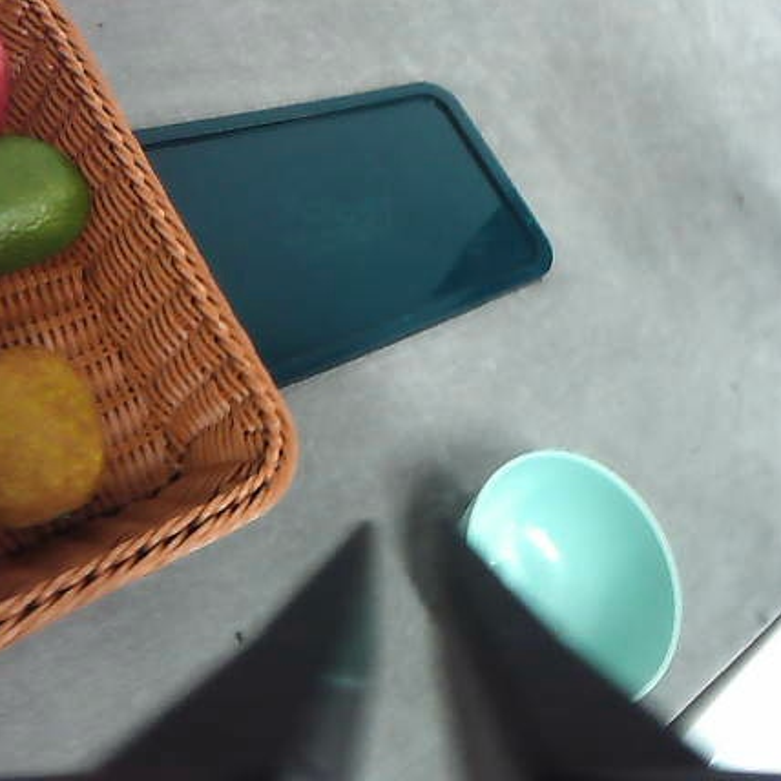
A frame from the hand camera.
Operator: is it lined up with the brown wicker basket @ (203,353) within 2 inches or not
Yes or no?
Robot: No.
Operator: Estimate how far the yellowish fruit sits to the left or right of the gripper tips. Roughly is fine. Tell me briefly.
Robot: Maybe 6 inches left.
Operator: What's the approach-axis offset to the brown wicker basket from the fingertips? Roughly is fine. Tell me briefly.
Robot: Still 9 inches.
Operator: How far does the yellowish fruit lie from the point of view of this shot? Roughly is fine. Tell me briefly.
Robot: About 12 inches from the camera.
